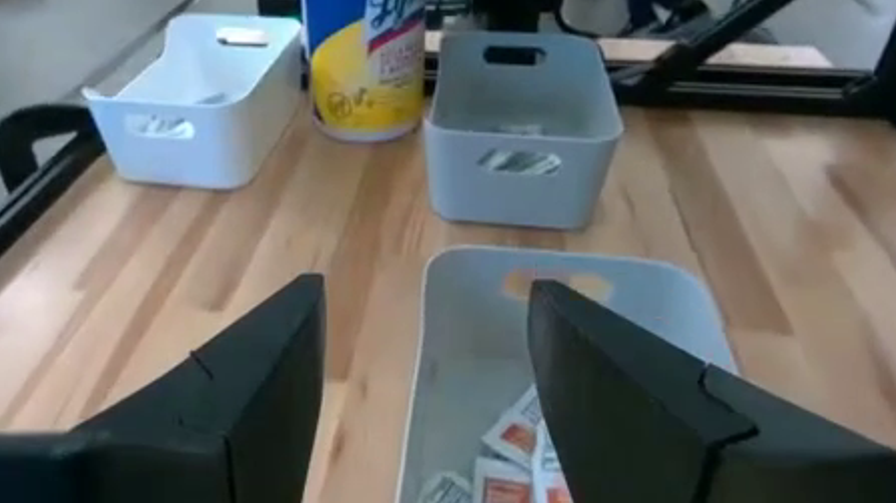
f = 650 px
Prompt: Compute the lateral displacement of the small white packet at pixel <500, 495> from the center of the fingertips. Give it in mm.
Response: right 46 mm

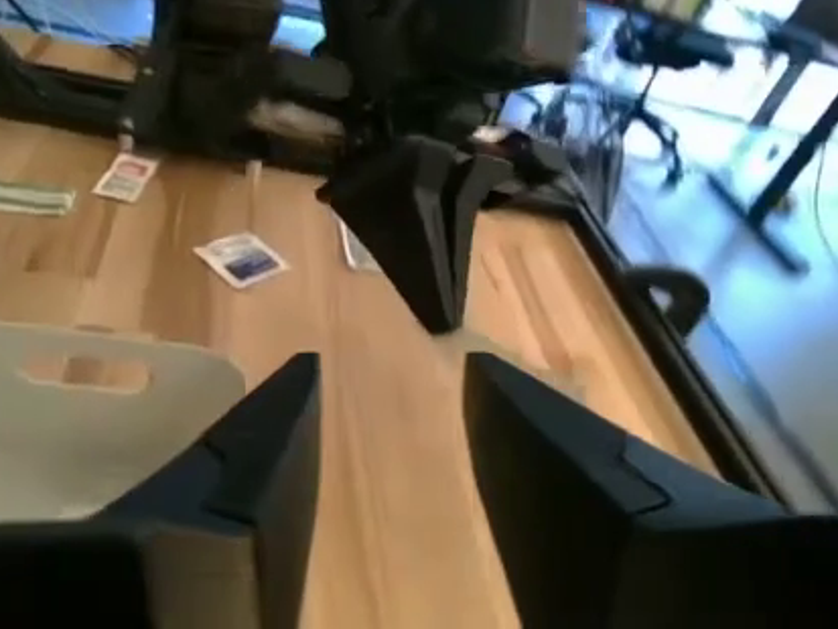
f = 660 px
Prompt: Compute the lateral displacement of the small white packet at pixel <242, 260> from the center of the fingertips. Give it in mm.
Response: left 80 mm

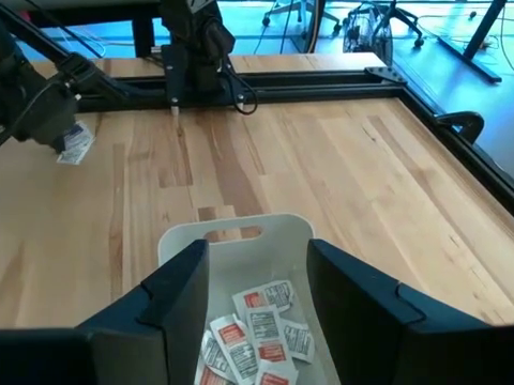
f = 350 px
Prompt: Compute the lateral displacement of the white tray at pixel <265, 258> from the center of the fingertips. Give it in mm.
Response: right 24 mm

